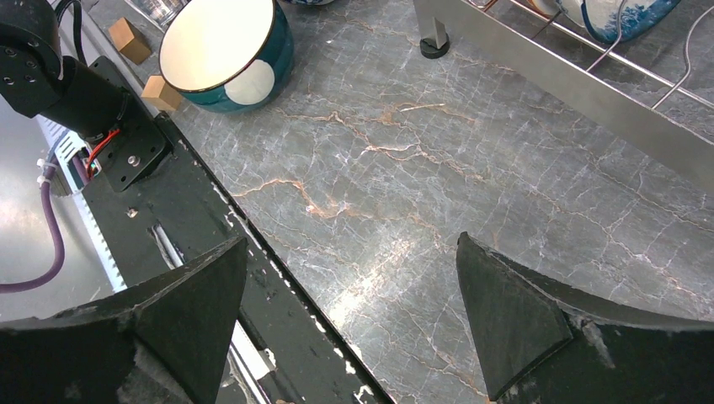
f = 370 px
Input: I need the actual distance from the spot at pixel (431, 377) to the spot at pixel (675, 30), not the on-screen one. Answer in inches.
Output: ~10.8 in
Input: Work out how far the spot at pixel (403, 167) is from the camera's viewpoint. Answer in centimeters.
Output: ~26.8 cm
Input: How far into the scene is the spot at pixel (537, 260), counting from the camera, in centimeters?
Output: ~22.0 cm
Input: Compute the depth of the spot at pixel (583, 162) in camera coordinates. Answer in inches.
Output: ~9.0 in
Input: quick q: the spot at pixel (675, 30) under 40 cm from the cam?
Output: yes
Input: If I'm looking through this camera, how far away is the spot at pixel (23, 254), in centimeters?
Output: ~37.3 cm
